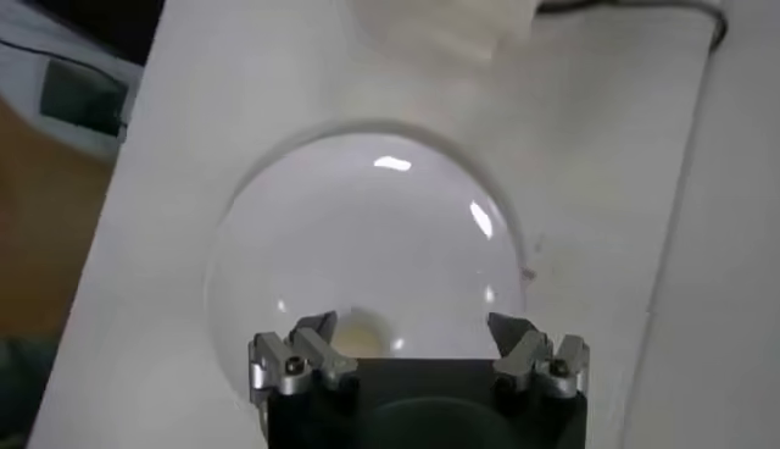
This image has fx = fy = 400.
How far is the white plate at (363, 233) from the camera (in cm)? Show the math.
True size ≈ 31.3 cm
Edge pixels: (206, 280), (509, 230)
Size in the image = √((509 - 206)² + (280 - 230)²) = 307 px
Depth = focal length × true size / size in the image = 400 × 31.3 / 307 = 40.8 cm
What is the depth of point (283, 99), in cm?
41.4
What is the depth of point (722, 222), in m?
0.401
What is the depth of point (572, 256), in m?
0.444
